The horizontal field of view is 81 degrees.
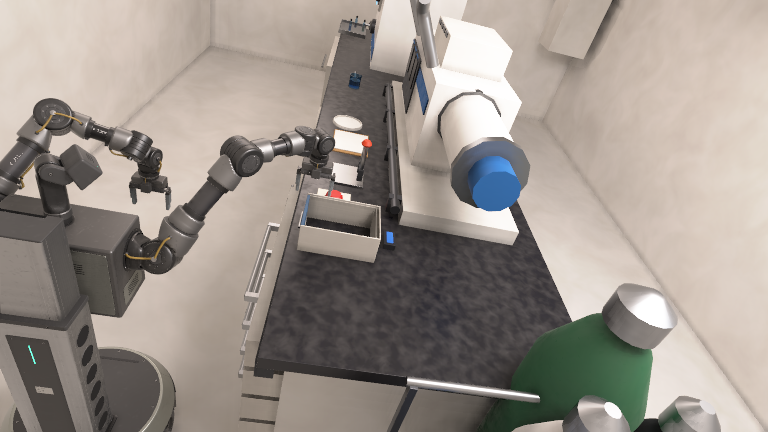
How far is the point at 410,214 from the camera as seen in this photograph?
1949 millimetres

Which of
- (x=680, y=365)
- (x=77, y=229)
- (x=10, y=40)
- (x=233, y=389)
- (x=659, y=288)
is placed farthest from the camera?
(x=659, y=288)

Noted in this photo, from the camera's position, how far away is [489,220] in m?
2.035

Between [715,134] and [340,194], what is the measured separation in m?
3.082

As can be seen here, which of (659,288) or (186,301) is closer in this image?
(186,301)

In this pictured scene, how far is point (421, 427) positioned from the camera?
169.1 cm

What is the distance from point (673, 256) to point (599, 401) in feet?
10.123

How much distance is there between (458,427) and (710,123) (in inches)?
126.11

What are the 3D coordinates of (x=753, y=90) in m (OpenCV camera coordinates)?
(2.582, -0.877, 3.130)

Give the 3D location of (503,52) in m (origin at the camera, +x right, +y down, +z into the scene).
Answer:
(0.586, -0.802, 2.196)

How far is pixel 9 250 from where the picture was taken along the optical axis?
1.036m

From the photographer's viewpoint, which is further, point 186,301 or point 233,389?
point 186,301

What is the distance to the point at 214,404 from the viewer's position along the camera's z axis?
6.613 ft

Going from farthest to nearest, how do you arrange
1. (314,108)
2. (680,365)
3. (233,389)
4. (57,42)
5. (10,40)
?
1. (314,108)
2. (680,365)
3. (57,42)
4. (10,40)
5. (233,389)

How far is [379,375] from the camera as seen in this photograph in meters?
1.349

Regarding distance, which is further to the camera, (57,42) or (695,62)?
(695,62)

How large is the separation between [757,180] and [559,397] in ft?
9.110

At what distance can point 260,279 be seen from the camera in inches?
78.41

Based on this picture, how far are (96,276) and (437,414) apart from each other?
1208 mm

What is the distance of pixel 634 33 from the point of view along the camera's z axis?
4562 mm

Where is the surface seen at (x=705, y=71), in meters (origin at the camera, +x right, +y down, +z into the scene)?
(2.567, -1.154, 3.576)

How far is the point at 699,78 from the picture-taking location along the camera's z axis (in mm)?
3623

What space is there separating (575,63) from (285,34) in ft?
11.934
